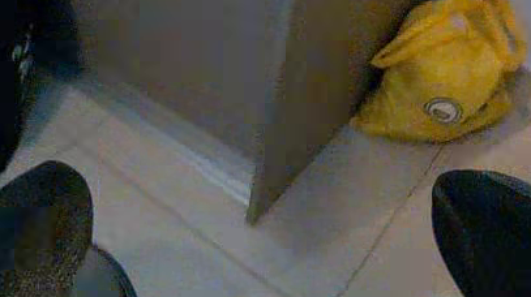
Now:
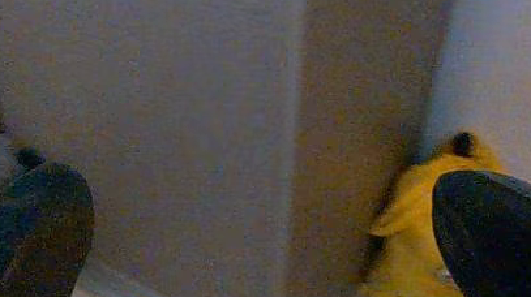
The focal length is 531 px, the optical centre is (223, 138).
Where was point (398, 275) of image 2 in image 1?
[390, 107]
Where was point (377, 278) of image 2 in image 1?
[370, 109]
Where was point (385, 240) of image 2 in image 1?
[385, 72]
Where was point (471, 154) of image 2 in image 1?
out of view
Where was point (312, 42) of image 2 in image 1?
out of view
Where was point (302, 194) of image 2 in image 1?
out of view
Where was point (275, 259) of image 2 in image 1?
[285, 56]
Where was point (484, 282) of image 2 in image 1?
on the gripper
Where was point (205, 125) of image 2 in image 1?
out of view
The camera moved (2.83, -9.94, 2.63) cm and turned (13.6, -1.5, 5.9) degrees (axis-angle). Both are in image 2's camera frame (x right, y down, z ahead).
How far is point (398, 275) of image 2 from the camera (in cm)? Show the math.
In image 1: (390, 107)
Lens distortion: small
Corrected for the turn = (390, 107) rotated by (-13.6, 1.5, -5.9) degrees = (410, 216)
Parallax in y = 216 - 275 = -59 px
Pixels from centre = 216 - 138 = 78 px
Depth = (focal length * move down - pixels from centre * move ahead) / parallax = (531 * (-9.94) - 78 * 2.63) / (-59) = (-5278.14 - 205.14) / (-59) = -5483.28 / (-59) = 92.9 cm
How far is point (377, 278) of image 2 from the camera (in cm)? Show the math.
In image 1: (370, 109)
Lens distortion: small
Corrected for the turn = (370, 109) rotated by (-13.6, 1.5, -5.9) degrees = (390, 220)
Parallax in y = 220 - 278 = -58 px
Pixels from centre = 220 - 138 = 82 px
Depth = (focal length * move down - pixels from centre * move ahead) / parallax = (531 * (-9.94) - 82 * 2.63) / (-58) = (-5278.14 - 215.66) / (-58) = -5493.8 / (-58) = 94.7 cm
